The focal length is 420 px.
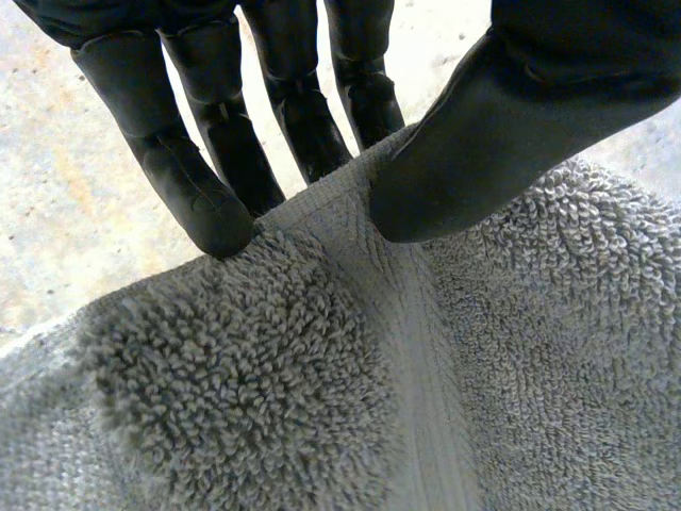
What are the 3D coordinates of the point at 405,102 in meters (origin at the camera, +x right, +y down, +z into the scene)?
(0.116, -0.282, 0.753)

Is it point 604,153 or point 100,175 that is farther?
point 604,153

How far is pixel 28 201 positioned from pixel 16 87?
0.173 metres

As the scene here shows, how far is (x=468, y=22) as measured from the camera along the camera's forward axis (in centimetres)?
78.8

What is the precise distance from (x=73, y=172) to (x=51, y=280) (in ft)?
0.536

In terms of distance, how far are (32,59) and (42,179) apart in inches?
7.24

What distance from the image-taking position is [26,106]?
2.020 feet

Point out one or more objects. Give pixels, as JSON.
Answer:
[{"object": "towel", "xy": [351, 372]}]

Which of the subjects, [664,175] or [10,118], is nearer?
[10,118]

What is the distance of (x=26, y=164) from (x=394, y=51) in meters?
0.626

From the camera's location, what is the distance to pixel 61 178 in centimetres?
61.7

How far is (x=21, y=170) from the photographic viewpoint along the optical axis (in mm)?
606

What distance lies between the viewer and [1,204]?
0.595 m

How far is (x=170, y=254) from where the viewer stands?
63.8 cm

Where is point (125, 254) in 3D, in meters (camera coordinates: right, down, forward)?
(-0.324, -0.006, 0.621)

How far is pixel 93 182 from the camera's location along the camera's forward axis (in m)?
0.628

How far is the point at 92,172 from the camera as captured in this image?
0.629 metres
